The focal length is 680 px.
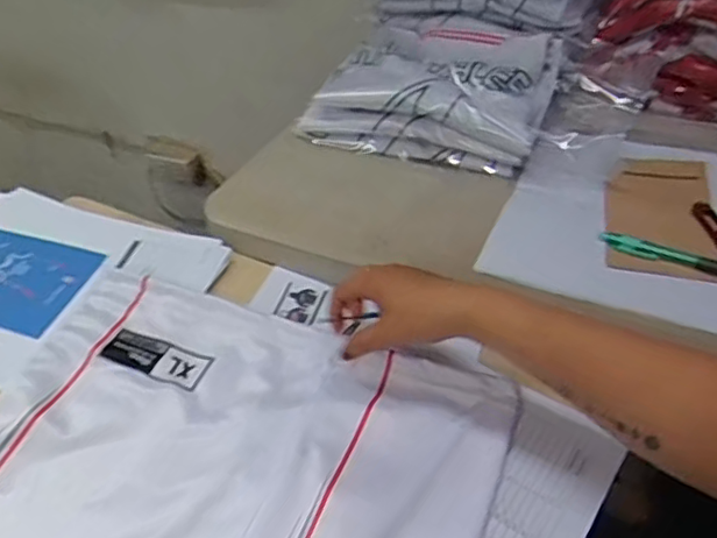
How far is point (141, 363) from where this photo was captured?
595mm

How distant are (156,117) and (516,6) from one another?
0.981 m

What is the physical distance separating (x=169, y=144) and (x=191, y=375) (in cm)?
109.9

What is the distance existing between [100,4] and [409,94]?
3.299 ft

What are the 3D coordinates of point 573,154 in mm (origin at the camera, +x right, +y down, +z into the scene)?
(228, -121, 736)

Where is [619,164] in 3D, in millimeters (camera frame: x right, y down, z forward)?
(282, -112, 750)

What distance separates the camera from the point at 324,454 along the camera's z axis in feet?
1.704

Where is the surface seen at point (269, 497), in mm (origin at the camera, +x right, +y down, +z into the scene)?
(-66, 171, 502)

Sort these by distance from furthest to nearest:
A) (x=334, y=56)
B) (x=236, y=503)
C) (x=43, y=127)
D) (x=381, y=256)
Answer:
(x=43, y=127)
(x=334, y=56)
(x=381, y=256)
(x=236, y=503)

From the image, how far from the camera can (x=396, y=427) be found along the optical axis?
21.55 inches

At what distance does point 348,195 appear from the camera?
71.8cm

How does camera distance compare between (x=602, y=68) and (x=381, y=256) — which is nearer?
(x=381, y=256)

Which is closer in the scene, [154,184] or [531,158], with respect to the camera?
[531,158]

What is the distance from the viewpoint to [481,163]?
0.753 metres

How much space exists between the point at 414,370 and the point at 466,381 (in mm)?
44

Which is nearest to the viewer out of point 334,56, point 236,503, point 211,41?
point 236,503

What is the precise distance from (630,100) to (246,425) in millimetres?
564

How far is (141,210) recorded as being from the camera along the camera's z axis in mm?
1698

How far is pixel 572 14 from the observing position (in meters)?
0.805

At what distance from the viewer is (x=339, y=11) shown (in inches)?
45.61

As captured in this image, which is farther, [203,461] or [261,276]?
[261,276]

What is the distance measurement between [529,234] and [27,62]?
58.44 inches

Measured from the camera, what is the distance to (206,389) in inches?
22.82
